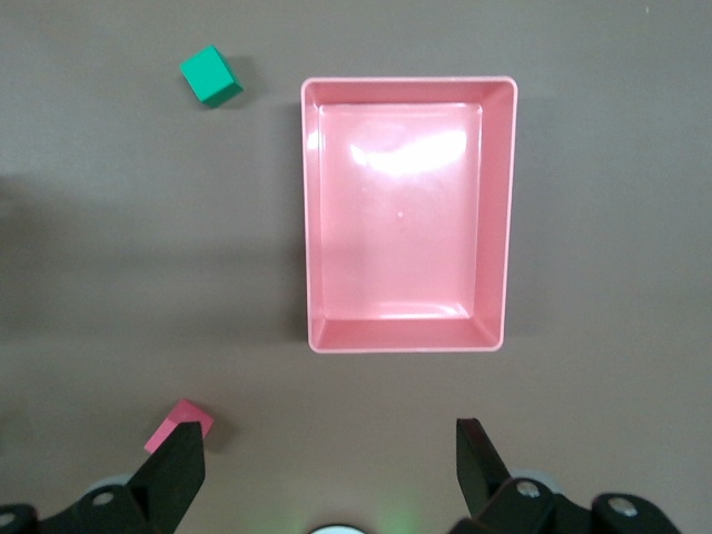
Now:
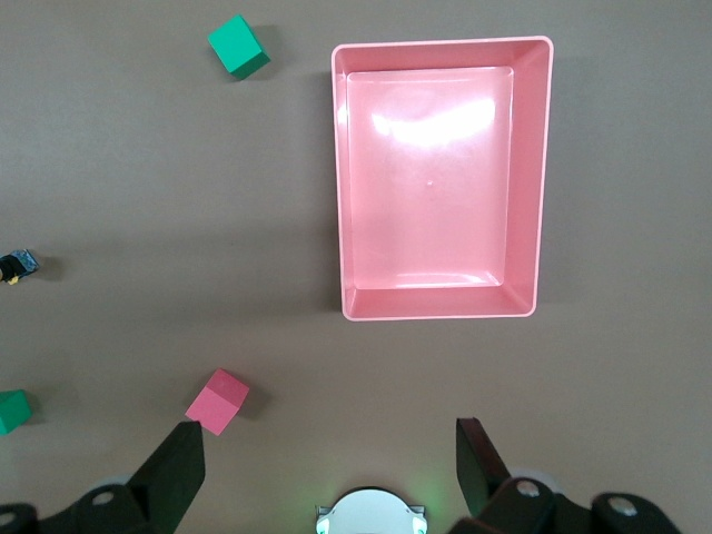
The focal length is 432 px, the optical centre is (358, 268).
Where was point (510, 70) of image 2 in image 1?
[478, 107]
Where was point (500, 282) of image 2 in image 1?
[469, 314]
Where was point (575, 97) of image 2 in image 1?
[541, 135]
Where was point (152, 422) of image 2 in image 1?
[110, 455]
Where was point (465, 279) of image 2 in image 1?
[435, 311]
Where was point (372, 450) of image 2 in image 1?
[339, 485]
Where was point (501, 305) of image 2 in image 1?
[469, 338]
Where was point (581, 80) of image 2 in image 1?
[546, 119]
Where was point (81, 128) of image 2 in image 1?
[47, 150]
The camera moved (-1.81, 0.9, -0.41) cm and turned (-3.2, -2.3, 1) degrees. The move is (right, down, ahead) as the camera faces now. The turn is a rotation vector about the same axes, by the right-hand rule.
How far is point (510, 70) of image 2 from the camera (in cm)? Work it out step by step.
In image 1: (478, 107)
Lens distortion: small
Corrected for the turn = (478, 107) rotated by (3.2, 2.3, -1) degrees = (497, 74)
Shift in x = 497 - 510 = -13 px
Pixels from centre = 497 - 358 = 139 px
Depth = (focal length × move right - pixels from centre × move ahead) / shift = (432 × (-1.81) - 139 × (-0.41)) / (-13) = (-781.92 - (-56.99)) / (-13) = -724.93 / (-13) = 55.8 cm
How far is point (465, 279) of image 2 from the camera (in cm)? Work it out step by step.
In image 1: (435, 311)
Lens distortion: small
Corrected for the turn = (435, 311) rotated by (3.2, 2.3, -1) degrees = (453, 285)
Shift in x = 453 - 465 = -12 px
Pixels from centre = 453 - 358 = 95 px
Depth = (focal length × move right - pixels from centre × move ahead) / shift = (432 × (-1.81) - 95 × (-0.41)) / (-12) = (-781.92 - (-38.95)) / (-12) = -742.97 / (-12) = 61.9 cm
